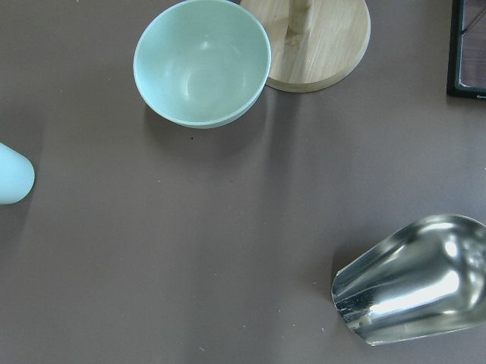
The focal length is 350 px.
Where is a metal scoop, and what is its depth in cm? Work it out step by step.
Location: (415, 286)
Opposite edges: (403, 229), (422, 336)
Size in pixels = √((422 − 403)² + (336 − 229)²) = 109 px
Actual size ≈ 9.6 cm
Depth = focal length × actual size ÷ size in pixels = 350 × 9.6 ÷ 109 = 30.8 cm
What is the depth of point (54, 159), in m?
0.397
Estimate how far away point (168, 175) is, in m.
0.380
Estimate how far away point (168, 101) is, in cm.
36.9
